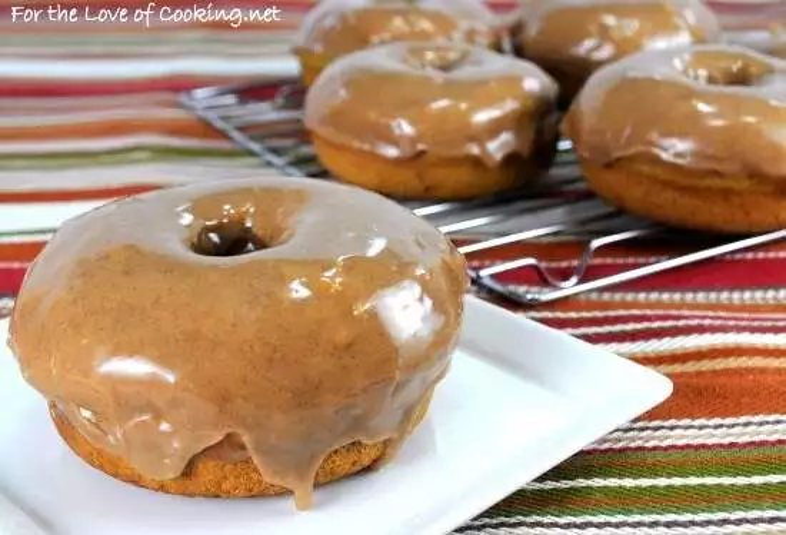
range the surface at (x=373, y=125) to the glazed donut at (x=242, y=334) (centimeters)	16.1
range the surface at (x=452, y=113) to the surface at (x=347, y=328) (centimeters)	15.1
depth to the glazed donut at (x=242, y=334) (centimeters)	32.2
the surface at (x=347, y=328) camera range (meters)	0.327
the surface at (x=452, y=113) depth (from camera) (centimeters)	46.6
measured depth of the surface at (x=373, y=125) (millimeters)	473
